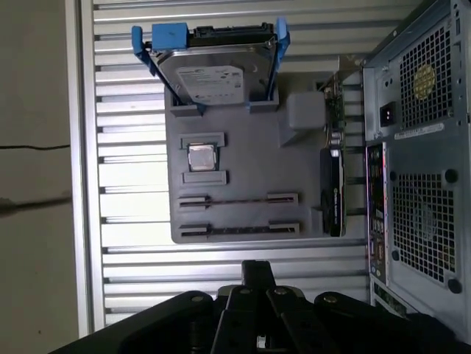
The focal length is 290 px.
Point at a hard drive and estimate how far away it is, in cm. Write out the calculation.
Pixel: (208, 66)
Endpoints: (148, 66), (280, 60)
Apparent size = sqrt((280 - 148)^2 + (66 - 60)^2) = 132 px
Physical size: about 11.0 cm
Distance = focal length * physical size / apparent size = 290 * 11.0 / 132 = 24.2 cm
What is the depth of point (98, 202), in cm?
37.7
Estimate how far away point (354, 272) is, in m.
0.369
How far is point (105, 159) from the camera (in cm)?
37.6
